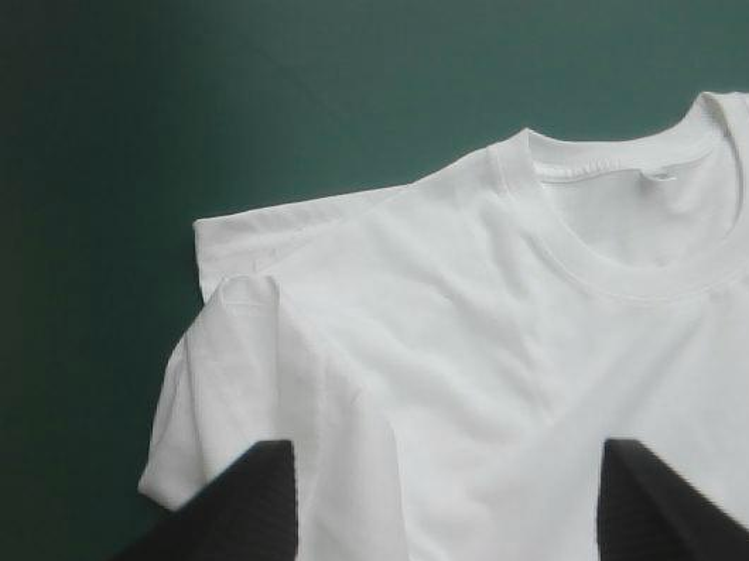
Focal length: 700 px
Which half of the picture would contain the sleeve at (x=256, y=373), right or left, after a flip that keeps the left and right edges where they are? Answer in JSON.
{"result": "left"}
Nudging the sleeve at (x=256, y=373) sideways with fingers on its left side in the camera's view: toward the gripper or away from the gripper? Answer in JSON.
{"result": "toward the gripper"}
If the T-shirt at (x=683, y=288) swapped spots with whatever lies at the centre of the frame, would the centre item head right or left? Answer in JSON.
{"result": "right"}
